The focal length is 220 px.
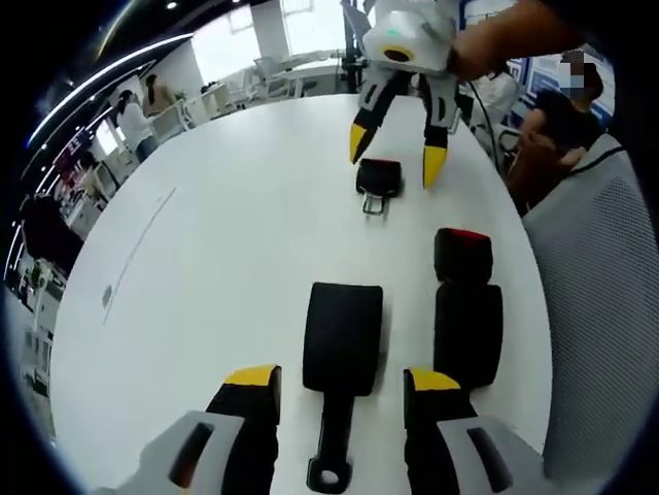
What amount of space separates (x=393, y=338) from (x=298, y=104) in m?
0.641

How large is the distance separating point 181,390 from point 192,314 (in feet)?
0.268

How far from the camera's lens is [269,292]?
0.635ft

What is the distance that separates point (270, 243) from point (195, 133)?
2.203ft

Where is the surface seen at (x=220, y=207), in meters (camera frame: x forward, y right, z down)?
(0.267, -0.164, -0.078)

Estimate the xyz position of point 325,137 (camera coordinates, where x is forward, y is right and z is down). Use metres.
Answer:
(0.345, -0.023, -0.226)

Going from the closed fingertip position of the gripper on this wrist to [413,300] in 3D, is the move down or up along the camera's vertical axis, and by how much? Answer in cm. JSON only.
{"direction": "up", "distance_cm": 2.7}

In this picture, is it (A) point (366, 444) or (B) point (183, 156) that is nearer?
(A) point (366, 444)

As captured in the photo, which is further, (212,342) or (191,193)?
(191,193)

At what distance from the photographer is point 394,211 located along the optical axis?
0.762 feet

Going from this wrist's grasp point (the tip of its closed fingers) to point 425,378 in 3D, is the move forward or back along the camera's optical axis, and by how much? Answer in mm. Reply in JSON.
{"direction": "back", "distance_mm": 30}

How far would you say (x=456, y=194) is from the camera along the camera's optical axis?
24.3 cm

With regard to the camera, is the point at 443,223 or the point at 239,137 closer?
the point at 443,223

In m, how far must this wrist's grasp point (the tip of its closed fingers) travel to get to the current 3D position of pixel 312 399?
0.057

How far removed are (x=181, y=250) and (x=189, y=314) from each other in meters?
0.100

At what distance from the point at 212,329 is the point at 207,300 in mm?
33

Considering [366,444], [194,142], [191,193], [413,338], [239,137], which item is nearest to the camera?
[366,444]

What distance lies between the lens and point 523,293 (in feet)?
0.544

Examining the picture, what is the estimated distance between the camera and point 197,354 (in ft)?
0.537

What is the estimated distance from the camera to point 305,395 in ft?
0.473

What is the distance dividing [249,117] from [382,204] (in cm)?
55.4

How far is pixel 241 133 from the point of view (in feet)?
1.395

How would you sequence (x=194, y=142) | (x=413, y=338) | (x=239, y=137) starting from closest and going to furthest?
1. (x=413, y=338)
2. (x=239, y=137)
3. (x=194, y=142)

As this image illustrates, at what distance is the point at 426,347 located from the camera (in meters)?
0.156

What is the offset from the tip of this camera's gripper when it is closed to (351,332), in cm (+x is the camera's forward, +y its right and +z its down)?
(2.4, 0.5, -1.3)

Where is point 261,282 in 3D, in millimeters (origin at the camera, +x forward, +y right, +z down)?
(200, -74, 17)

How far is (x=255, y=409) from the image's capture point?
0.066 meters
